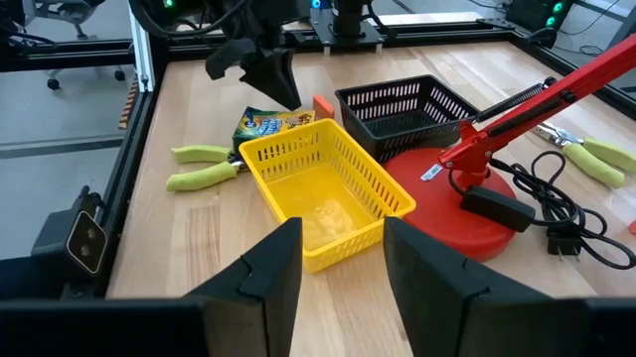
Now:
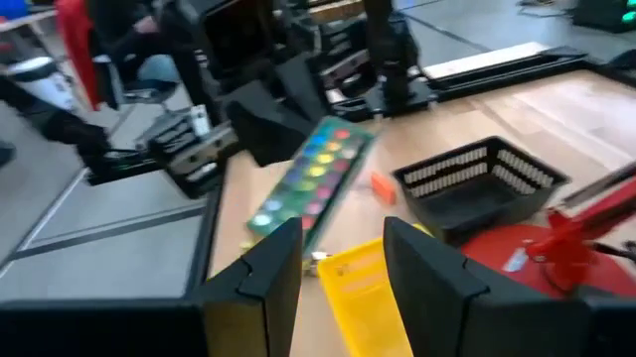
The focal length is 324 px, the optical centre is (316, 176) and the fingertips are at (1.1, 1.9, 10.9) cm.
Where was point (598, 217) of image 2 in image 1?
[499, 128]
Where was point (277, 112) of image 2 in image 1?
out of view
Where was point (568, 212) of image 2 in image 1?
[479, 125]
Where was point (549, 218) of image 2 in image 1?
[461, 132]
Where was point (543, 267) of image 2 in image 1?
[450, 174]
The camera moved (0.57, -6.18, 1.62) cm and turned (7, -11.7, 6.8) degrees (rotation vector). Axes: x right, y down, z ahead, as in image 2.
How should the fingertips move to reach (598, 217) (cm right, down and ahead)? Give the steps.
Same point in image 1: (499, 128)
Lens distortion: small
With the camera's turn undone = (499, 128) rotated by (-7, 11.7, -6.8) degrees = (589, 135)
Parallax in y = 135 - 217 = -82 px
Pixels from centre = 135 - 176 = -41 px
Depth = (focal length * move down - pixels from centre * move ahead) / parallax = (324 * (-6.18) - (-41) * 1.62) / (-82) = (-2002.32 - (-66.42)) / (-82) = -1935.9 / (-82) = 23.6 cm
Right of the camera: about 20.8 cm
Down from the camera: about 3.0 cm
Offset = (right, down, depth) - fingertips = (20.8, 3.0, 23.6) - (1.1, 1.9, 10.9) = (19.7, 1.1, 12.7) cm
If I closed now, would that point be between the fingertips? no
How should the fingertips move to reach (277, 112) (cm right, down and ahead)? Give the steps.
Same point in image 1: out of view, so can't triangulate
Estimated depth: about 20.2 cm
Right of the camera = (x - centre x) * depth / focal length = (277 - 316) * 20.2 / 324 = -2.4 cm
Down from the camera = (y - centre y) * depth / focal length = (112 - 176) * 20.2 / 324 = -4.0 cm
Offset = (right, down, depth) - fingertips = (-2.4, -4.0, 20.2) - (1.1, 1.9, 10.9) = (-3.5, -5.9, 9.3) cm
If I closed now, would that point be between the fingertips? no
